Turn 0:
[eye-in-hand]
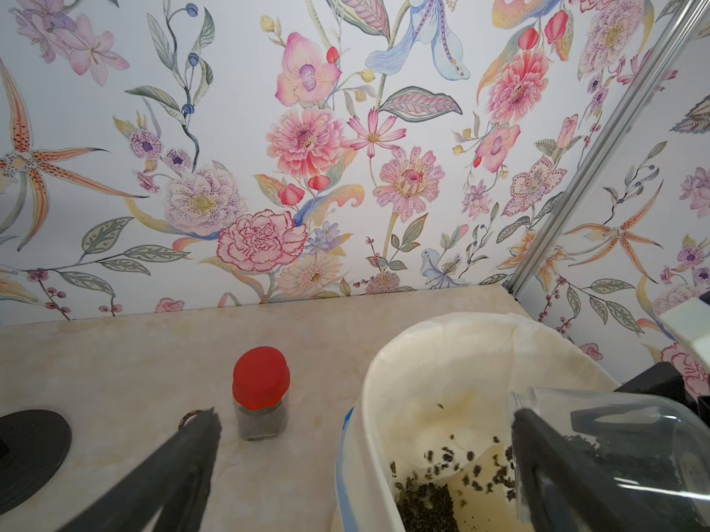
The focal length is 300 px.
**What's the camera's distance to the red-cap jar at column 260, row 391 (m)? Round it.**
0.37 meters

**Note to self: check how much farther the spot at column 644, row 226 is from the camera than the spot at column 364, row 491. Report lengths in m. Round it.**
0.44 meters

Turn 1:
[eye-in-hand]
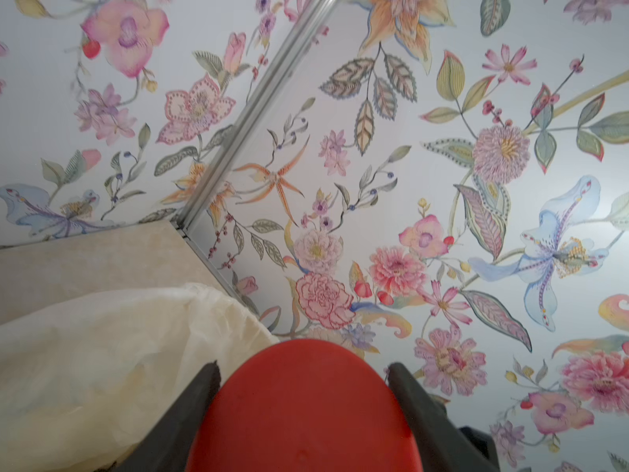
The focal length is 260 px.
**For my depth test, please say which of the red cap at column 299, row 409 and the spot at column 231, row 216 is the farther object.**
the spot at column 231, row 216

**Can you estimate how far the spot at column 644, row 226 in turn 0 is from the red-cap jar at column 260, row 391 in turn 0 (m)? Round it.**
0.83 meters

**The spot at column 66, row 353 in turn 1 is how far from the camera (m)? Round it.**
0.17 meters

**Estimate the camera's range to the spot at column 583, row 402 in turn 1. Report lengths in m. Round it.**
0.53 meters

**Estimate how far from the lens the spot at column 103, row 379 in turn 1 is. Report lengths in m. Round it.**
0.22 meters

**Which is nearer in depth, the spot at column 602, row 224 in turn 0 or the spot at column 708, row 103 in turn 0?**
the spot at column 708, row 103 in turn 0

